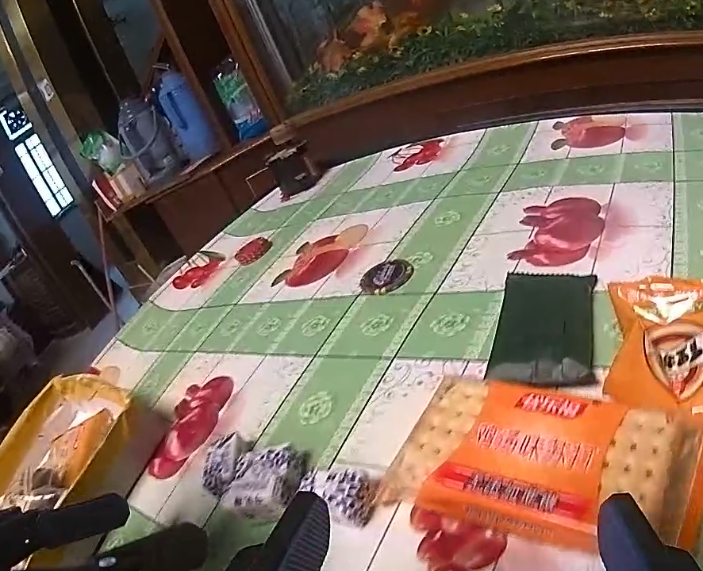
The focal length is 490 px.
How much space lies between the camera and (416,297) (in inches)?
12.07

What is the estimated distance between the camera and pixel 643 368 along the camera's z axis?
0.166 metres

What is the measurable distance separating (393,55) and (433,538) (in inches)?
50.13

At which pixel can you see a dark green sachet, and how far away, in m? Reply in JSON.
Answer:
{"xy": [543, 331], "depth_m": 0.222}

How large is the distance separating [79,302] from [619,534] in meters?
4.064

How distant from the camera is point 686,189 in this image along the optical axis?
0.915 feet

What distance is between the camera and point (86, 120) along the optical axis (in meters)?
1.905

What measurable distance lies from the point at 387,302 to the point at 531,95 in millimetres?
961

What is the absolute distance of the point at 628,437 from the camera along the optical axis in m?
0.139

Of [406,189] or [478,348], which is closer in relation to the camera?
[478,348]

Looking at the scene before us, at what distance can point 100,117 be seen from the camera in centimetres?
195.7

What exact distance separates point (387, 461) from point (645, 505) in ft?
0.380

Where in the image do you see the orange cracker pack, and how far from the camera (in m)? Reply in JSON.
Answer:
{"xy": [551, 461], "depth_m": 0.146}

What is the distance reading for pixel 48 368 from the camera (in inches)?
131.70

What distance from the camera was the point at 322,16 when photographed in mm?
1273

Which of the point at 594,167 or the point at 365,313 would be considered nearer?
the point at 365,313

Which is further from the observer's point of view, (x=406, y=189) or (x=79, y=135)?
(x=79, y=135)

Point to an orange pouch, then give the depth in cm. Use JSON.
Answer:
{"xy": [674, 346], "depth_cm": 16.7}

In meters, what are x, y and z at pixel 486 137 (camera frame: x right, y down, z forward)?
(0.138, -0.164, 0.501)

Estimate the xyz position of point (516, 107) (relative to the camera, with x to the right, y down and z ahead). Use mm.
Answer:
(375, -448, 1094)
